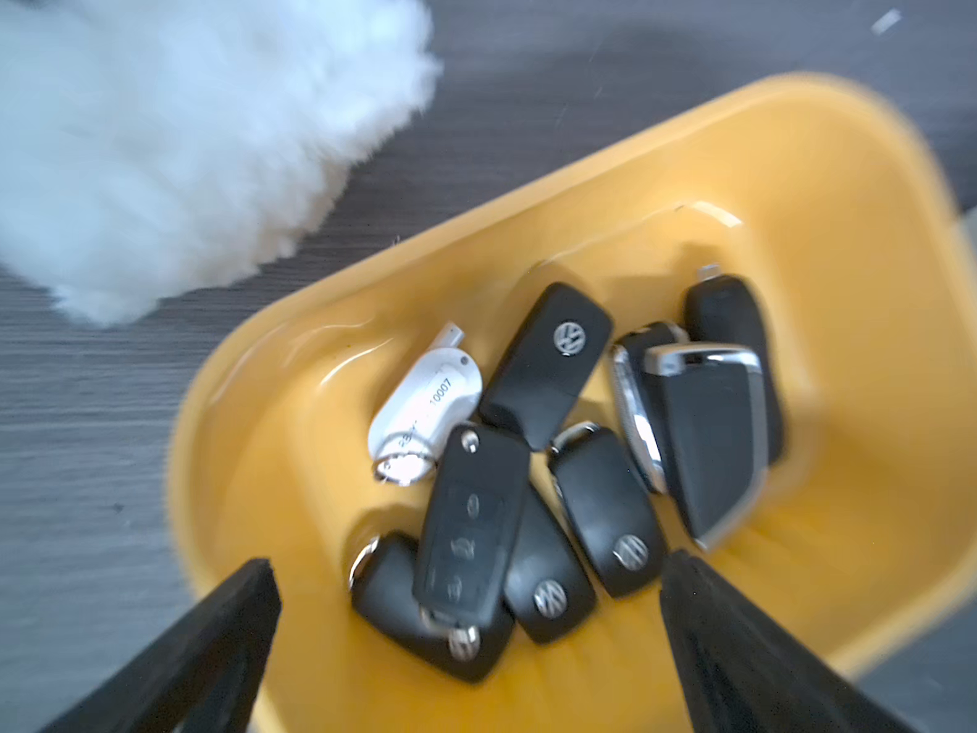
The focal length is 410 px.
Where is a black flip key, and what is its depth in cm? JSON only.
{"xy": [551, 600], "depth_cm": 15.9}
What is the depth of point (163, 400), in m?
0.16
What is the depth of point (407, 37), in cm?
10.7
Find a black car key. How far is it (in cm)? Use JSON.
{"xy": [559, 343], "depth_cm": 15.7}
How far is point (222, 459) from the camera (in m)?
0.12
